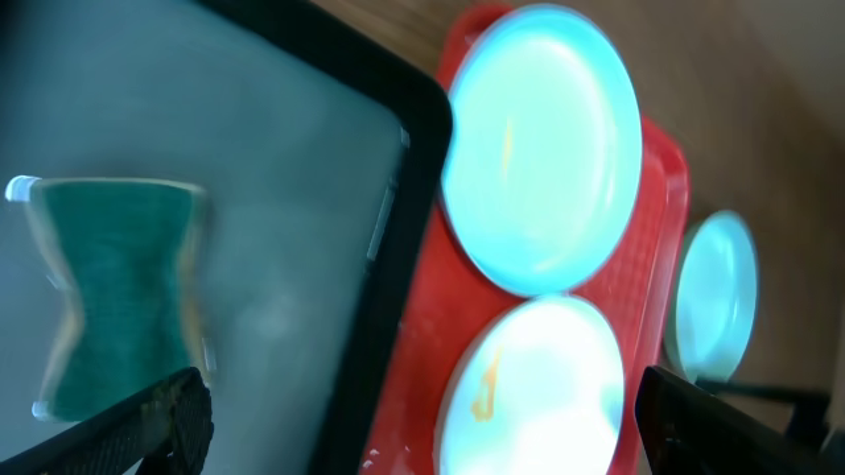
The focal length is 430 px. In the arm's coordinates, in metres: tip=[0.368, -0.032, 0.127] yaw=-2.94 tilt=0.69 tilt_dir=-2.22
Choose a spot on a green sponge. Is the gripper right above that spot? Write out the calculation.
Green sponge: pixel (119, 310)
Spot straight below the gripper: (274, 298)
Gap right in the image ≈ -0.064 m
Gap up in the image ≈ 0.000 m
Image right, in the arm's axes = (cos(yaw), sin(yaw)) = (cos(-2.94), sin(-2.94)) = (-0.980, -0.200)
Image up, in the arm's axes = (-sin(yaw), cos(yaw)) = (0.200, -0.980)
Move = gap right × image right + gap up × image up = -0.064 × (-0.980, -0.200) + 0.000 × (0.200, -0.980) = (0.063, 0.013) m
New position = tip + move = (0.368, -0.032) + (0.063, 0.013) = (0.431, -0.019) m
Distance to move = √(0.063² + 0.013²) = 0.064 m
Lined up (within 0.02 m)? 0.064 ≥ 0.02, so no
